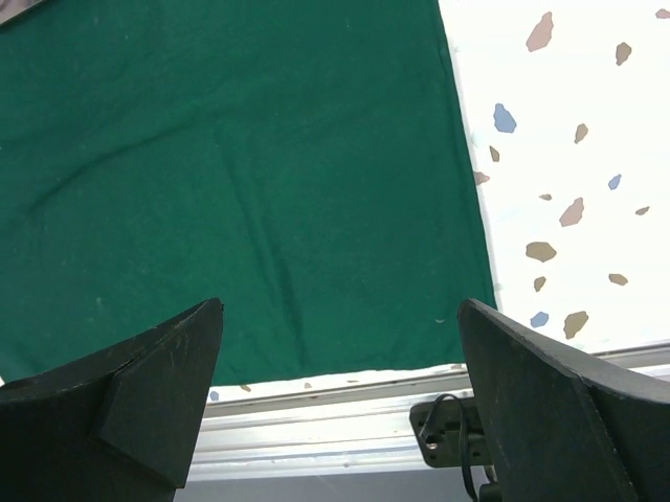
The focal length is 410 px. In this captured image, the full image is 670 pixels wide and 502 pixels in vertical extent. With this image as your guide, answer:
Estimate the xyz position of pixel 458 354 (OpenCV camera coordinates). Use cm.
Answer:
(9.4, 8.0, 33.9)

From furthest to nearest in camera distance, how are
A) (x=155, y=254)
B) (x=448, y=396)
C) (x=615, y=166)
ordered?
(x=155, y=254), (x=448, y=396), (x=615, y=166)

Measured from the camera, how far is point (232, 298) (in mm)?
378

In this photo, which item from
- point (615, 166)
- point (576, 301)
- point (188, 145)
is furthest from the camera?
point (188, 145)

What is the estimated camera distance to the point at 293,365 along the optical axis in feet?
1.28

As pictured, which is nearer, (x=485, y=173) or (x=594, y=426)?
(x=594, y=426)

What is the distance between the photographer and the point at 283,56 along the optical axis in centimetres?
28.8

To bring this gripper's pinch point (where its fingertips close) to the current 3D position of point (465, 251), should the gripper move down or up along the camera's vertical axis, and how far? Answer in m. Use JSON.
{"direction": "up", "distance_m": 0.022}

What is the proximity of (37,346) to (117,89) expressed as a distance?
1.081ft

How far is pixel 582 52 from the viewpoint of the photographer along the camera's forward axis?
0.810ft

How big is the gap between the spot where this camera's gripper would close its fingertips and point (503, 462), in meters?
0.07

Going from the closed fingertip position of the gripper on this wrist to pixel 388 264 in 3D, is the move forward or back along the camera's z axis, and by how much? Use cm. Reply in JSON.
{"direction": "forward", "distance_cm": 17.9}

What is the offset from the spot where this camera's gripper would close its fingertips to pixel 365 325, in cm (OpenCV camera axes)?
(2.1, 4.1, 20.6)

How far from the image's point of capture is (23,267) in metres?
0.43

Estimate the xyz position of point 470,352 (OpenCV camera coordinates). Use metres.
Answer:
(0.042, 0.031, 0.135)

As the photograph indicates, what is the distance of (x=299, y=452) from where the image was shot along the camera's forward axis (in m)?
0.43

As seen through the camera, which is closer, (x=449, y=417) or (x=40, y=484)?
(x=40, y=484)

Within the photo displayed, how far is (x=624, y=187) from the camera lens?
269 mm

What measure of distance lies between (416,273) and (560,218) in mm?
110

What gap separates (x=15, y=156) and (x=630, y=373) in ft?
1.58

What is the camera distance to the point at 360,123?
0.29m

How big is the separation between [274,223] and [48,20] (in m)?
0.24

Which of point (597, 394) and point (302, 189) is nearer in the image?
point (597, 394)

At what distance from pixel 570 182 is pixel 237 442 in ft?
1.36

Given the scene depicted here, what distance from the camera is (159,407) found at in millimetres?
98

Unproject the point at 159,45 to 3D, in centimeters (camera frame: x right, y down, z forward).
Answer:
(-13.8, -15.9, 30.6)

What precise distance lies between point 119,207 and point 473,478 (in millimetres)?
412
